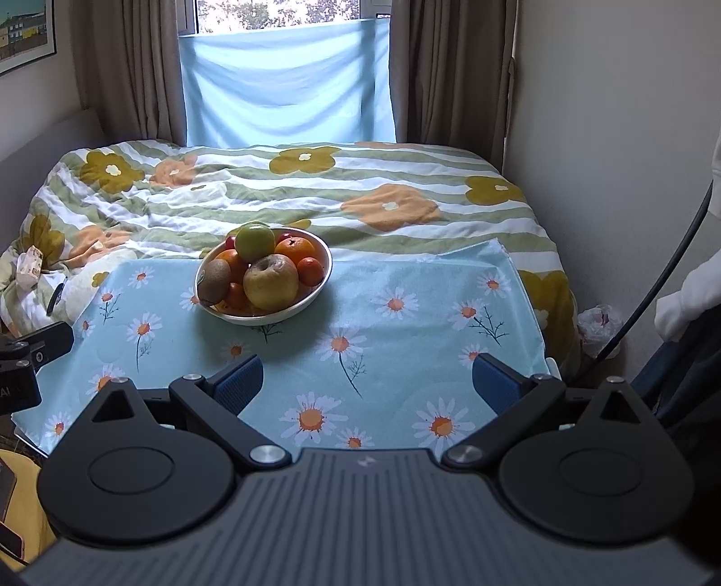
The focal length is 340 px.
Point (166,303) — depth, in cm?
45.0 centimeters
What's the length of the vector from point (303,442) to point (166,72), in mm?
1803 millimeters
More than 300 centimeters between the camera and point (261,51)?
no
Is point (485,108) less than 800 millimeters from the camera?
no
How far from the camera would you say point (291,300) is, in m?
0.415 meters
